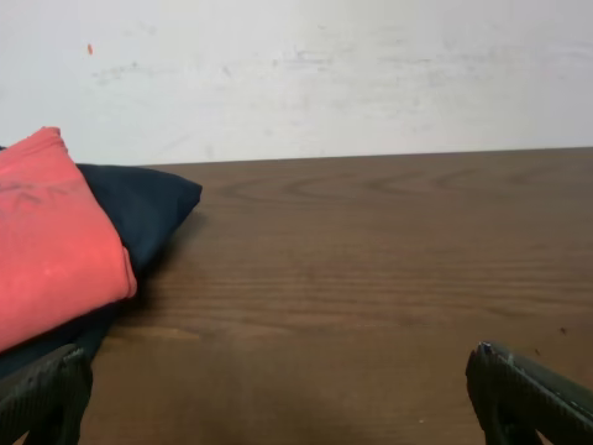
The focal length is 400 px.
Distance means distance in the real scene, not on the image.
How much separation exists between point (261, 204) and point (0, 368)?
31.9 centimetres

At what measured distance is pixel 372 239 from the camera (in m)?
0.436

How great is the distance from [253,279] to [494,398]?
30.1 cm

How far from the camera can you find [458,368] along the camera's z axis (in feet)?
0.962

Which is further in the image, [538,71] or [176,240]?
[538,71]

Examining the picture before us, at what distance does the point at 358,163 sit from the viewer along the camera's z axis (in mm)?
606

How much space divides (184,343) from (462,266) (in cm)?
26.9

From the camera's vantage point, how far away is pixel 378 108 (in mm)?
598

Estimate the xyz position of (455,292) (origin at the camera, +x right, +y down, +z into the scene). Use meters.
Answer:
(0.141, 0.062, 0.363)

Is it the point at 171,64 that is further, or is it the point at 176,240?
the point at 171,64

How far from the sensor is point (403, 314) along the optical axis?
13.36 inches

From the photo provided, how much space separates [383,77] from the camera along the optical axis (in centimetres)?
57.5

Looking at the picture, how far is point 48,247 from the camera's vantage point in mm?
251

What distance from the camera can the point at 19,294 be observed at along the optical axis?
0.749 feet

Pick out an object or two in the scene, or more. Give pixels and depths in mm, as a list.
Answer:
- dark navy garment (141, 203): 363 mm

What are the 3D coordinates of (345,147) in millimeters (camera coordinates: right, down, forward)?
(75, -115, 624)

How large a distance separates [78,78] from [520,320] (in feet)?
1.947

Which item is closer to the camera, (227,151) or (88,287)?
(88,287)
